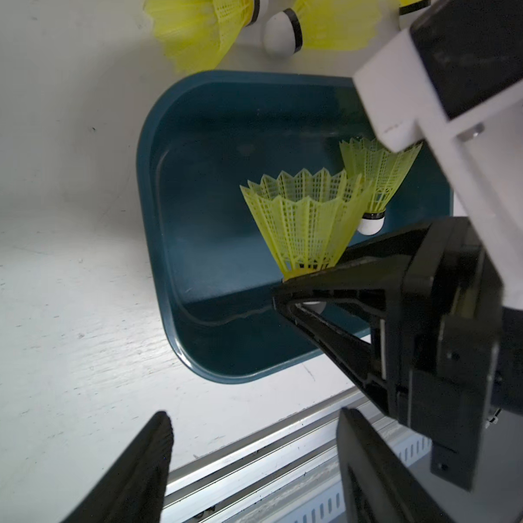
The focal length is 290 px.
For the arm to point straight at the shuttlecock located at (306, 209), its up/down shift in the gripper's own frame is 4.0 centimeters up.
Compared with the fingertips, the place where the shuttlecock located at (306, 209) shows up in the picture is higher.
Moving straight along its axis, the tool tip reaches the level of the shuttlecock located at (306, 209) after 8.3 centimeters.
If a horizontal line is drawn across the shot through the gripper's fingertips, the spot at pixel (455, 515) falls below it.
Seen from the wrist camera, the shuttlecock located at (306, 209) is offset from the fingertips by 2.4 centimeters to the right.
